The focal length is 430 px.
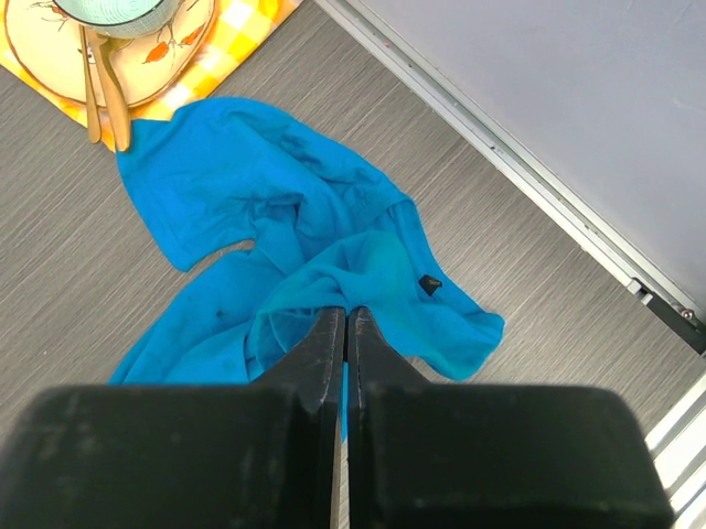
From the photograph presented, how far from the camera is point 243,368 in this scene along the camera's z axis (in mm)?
341

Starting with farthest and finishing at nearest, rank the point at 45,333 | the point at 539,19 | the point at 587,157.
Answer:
1. the point at 45,333
2. the point at 587,157
3. the point at 539,19

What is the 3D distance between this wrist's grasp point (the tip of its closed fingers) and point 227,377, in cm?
22.8

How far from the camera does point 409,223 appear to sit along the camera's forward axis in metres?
0.388

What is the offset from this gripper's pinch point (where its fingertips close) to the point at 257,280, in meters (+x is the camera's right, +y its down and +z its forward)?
(-0.084, -0.003, 0.235)

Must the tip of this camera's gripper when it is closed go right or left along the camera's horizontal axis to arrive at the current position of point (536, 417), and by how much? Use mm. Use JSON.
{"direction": "right", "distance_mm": 17}

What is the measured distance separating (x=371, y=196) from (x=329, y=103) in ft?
0.351

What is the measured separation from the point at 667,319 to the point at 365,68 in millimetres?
368

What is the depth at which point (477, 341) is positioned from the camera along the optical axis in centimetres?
35.3

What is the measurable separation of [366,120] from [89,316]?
0.320 metres

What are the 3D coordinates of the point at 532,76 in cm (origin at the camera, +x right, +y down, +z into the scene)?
(14.4, -15.2, 34.8)

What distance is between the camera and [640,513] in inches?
1.15

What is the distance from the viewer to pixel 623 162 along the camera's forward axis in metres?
0.347

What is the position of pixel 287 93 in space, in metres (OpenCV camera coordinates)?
(-0.066, -0.167, 0.420)

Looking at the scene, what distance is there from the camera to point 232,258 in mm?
391

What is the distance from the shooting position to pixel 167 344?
0.377m

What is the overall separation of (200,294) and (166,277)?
0.042 m

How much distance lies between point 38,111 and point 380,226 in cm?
36.1

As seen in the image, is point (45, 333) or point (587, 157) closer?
point (587, 157)

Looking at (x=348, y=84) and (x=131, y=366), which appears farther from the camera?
(x=348, y=84)

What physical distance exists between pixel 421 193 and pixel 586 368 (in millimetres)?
215

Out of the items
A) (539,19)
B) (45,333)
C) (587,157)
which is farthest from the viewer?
(45,333)

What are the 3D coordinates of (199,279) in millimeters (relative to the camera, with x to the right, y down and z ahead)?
(-142, 14, 393)

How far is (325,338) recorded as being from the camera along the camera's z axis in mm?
107

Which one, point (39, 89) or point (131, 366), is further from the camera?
point (39, 89)

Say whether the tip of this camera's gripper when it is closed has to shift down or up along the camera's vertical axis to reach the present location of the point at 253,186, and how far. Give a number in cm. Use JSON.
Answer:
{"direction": "up", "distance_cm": 8.6}

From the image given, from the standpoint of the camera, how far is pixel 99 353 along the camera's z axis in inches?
15.63
